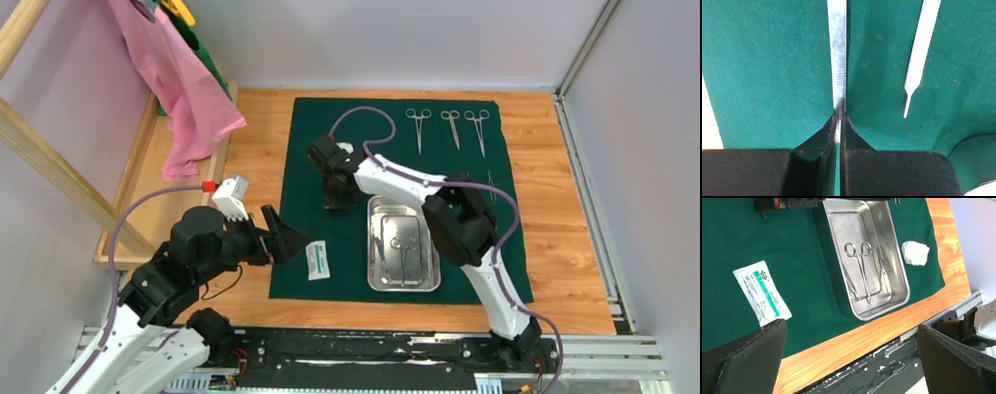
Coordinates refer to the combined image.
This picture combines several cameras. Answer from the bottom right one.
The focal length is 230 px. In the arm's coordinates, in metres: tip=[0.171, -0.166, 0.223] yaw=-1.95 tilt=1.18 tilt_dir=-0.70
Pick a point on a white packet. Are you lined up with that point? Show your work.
White packet: at (762, 292)
Where the gripper would land if lowered straight down: (759, 334)
Offset right in the image ≈ -0.003 m
Offset up in the image ≈ 0.058 m
Image right, in the arm's axes = (cos(yaw), sin(yaw)) = (cos(-1.95), sin(-1.95)) = (-0.370, -0.929)
Image up, in the arm's axes = (-sin(yaw), cos(yaw)) = (0.929, -0.370)
Move = offset right × image right + offset up × image up = -0.003 × (-0.370, -0.929) + 0.058 × (0.929, -0.370) = (0.055, -0.019) m
New position = tip + move = (0.171, -0.166) + (0.055, -0.019) = (0.226, -0.185) m
Length of the move = √(0.055² + (-0.019)²) = 0.058 m
Lined up (within 0.02 m)? 0.058 ≥ 0.02, so no
